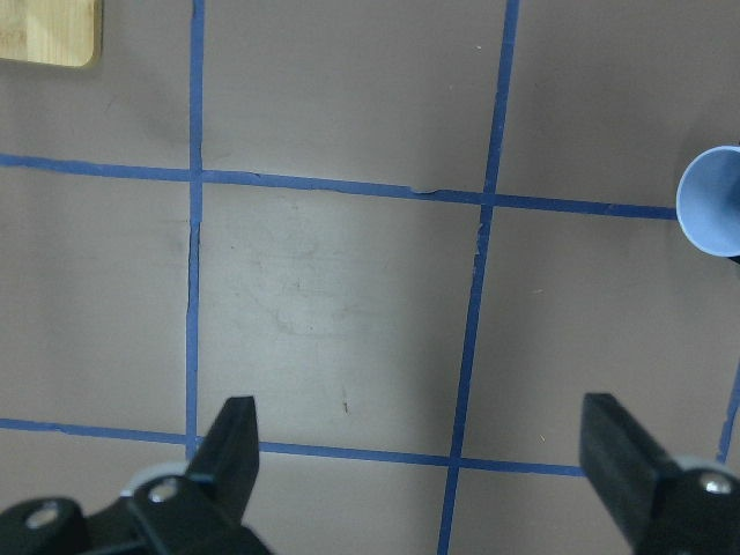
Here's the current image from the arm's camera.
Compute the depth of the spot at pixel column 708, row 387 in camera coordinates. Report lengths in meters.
0.475 meters
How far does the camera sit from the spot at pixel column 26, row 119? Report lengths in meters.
0.434 meters
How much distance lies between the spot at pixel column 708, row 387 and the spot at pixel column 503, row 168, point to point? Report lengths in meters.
0.267 meters
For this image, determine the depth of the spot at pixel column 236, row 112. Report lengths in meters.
0.432 meters
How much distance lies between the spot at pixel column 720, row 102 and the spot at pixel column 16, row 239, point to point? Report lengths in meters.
0.586 meters
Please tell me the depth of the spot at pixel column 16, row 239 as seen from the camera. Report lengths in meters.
0.454 meters
